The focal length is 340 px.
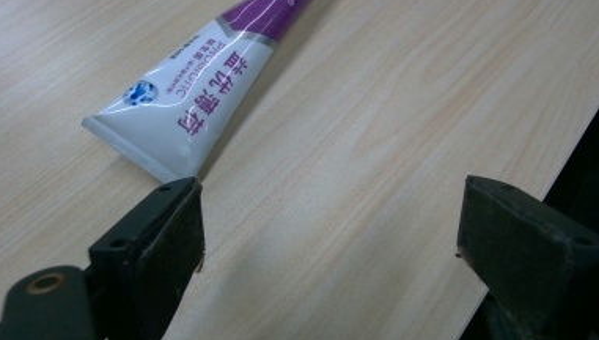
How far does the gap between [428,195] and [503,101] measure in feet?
0.198

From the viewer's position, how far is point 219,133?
137 mm

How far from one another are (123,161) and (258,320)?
8.3 centimetres

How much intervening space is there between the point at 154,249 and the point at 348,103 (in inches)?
4.13

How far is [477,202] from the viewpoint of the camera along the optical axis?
0.084m

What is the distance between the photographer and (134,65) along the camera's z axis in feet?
0.528

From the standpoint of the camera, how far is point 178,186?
0.089 m

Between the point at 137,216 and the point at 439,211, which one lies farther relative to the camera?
the point at 439,211

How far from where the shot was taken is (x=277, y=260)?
118 mm

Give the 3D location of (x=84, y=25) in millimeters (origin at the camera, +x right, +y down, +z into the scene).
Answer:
(-110, -74, 174)

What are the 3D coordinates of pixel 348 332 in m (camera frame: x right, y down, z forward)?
(0.015, 0.051, 0.107)

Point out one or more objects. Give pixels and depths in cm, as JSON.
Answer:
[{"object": "toothpaste tube", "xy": [200, 99], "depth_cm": 13.1}]

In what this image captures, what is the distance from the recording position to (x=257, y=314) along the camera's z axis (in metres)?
0.110

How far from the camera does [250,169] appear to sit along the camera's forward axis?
0.134 metres

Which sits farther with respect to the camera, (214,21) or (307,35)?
(307,35)

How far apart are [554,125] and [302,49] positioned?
0.378ft

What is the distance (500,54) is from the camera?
0.160 metres

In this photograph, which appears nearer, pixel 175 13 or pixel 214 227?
pixel 214 227
